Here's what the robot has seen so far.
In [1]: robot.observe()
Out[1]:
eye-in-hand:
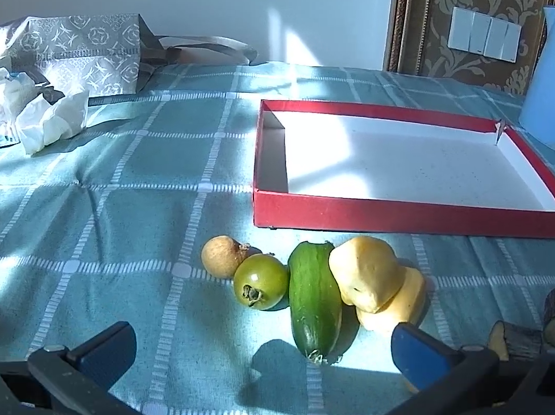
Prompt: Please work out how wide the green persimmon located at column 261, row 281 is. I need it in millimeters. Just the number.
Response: 34

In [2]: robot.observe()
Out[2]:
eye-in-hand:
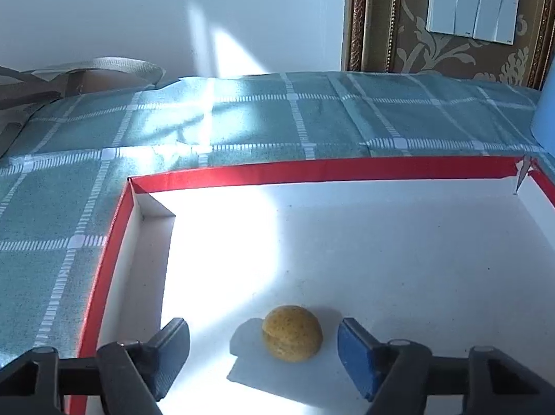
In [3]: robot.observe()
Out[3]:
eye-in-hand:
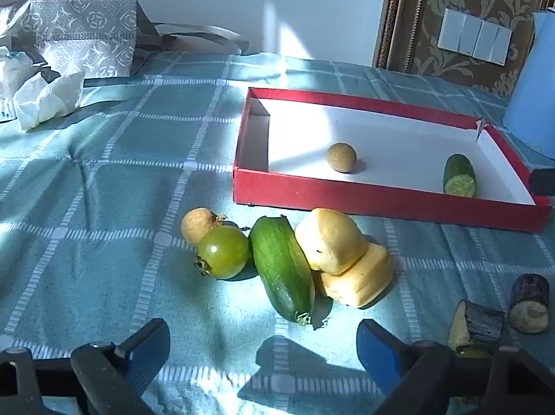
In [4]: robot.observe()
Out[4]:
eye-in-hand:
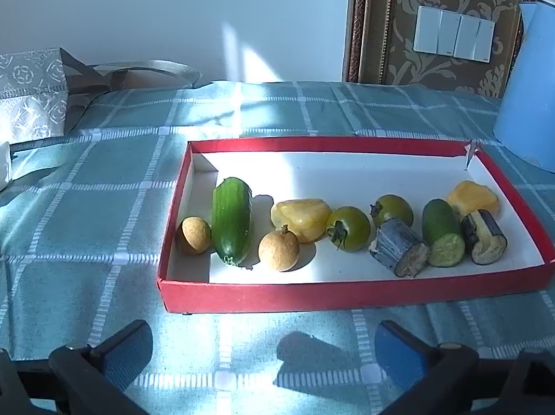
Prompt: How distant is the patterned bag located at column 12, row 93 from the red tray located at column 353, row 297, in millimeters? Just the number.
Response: 476

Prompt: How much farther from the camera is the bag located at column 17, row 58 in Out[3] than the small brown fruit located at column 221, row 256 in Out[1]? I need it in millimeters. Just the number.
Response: 154

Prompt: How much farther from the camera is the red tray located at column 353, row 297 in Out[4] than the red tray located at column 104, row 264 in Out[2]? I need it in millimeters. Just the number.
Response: 51

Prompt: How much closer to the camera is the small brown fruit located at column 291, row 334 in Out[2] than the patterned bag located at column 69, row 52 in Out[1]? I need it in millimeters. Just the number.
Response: 287

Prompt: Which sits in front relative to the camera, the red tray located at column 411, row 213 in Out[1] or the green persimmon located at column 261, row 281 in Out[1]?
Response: green persimmon

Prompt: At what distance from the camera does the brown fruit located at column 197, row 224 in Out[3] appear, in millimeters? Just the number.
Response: 266

